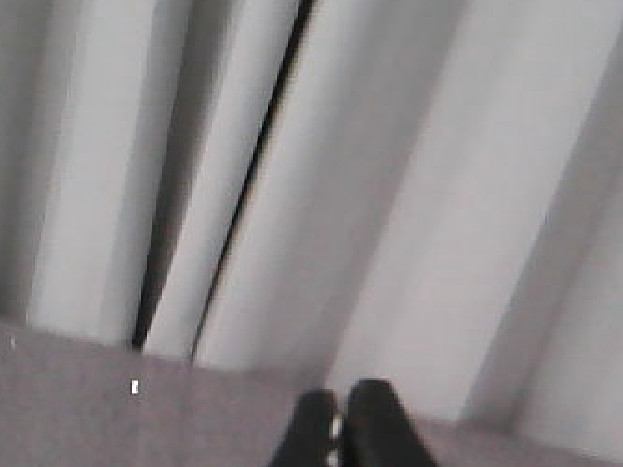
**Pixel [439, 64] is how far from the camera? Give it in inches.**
27 in.

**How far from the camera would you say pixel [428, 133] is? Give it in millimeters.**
Its depth is about 707 mm.

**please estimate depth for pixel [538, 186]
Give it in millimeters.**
678 mm.

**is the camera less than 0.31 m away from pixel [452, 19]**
No.

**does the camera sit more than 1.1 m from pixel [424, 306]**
No.

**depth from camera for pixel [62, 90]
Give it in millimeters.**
It's about 711 mm away.

